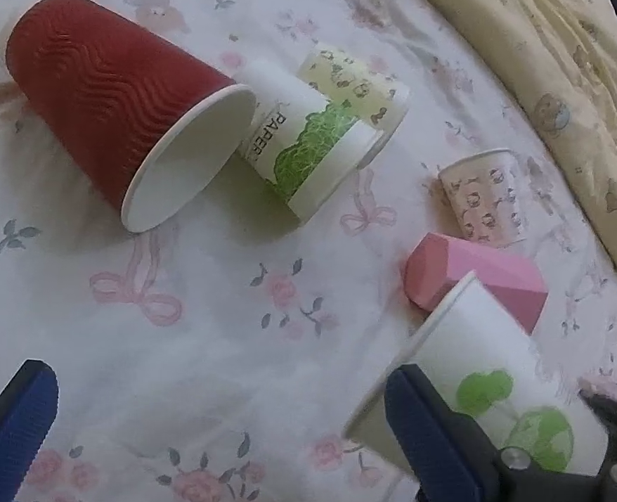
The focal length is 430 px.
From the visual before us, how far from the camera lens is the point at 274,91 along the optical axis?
221mm

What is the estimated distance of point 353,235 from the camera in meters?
0.288

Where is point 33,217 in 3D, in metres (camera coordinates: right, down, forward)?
(-0.132, -0.017, 0.179)

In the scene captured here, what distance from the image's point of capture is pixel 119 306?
191 millimetres

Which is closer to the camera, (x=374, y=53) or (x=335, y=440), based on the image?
(x=335, y=440)

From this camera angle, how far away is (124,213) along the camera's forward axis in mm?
169

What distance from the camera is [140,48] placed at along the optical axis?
0.164 metres

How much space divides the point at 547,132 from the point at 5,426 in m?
0.572

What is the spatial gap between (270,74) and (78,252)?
0.458 feet

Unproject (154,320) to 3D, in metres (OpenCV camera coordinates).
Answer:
(-0.074, 0.034, 0.200)

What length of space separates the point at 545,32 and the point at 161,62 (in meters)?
0.642

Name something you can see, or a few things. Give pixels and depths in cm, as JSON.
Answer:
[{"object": "pink faceted cup", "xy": [484, 261], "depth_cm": 27.5}, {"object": "red ribbed cup", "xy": [112, 93], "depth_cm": 15.4}, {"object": "green-print paper cup", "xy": [308, 143], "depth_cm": 21.8}, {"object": "bed sheet", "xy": [188, 304], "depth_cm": 21.3}, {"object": "small Hello Kitty cup", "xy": [485, 205], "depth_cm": 31.5}]

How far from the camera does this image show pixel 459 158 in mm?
388

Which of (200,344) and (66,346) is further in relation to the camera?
(200,344)

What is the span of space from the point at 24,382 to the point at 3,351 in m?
0.083

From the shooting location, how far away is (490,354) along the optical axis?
123 millimetres

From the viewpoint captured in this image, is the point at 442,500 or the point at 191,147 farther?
the point at 191,147

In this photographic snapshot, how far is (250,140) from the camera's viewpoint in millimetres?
228
